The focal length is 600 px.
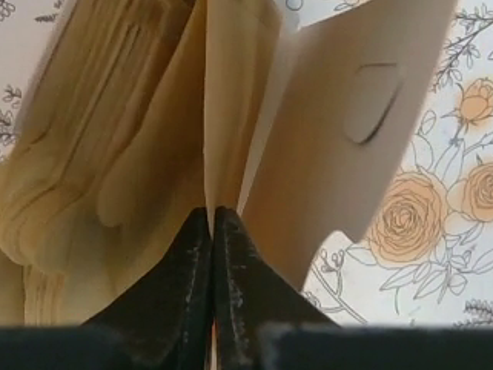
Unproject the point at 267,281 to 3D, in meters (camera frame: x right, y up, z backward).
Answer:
(0.003, -0.015, -0.097)

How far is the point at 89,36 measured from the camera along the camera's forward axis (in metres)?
0.113

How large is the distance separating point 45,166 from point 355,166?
0.065 m

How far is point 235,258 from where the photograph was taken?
0.353ft

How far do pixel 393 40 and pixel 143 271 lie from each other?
2.90 inches

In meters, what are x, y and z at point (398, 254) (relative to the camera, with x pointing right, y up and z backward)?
(0.062, -0.028, -0.253)

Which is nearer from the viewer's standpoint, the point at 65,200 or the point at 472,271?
the point at 65,200

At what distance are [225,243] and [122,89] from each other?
0.116 feet

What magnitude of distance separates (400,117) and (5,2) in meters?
0.134

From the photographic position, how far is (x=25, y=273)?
0.120m

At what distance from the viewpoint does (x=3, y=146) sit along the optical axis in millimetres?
195

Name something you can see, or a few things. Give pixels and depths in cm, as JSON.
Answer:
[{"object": "open white carton", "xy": [366, 101], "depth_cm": 13.5}]

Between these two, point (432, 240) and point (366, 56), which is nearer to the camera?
point (366, 56)

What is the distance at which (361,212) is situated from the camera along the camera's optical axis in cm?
12.6

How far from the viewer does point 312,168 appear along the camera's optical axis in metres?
0.154

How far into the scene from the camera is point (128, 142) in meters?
0.118

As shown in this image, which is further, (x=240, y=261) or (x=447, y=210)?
(x=447, y=210)

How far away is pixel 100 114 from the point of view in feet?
0.374
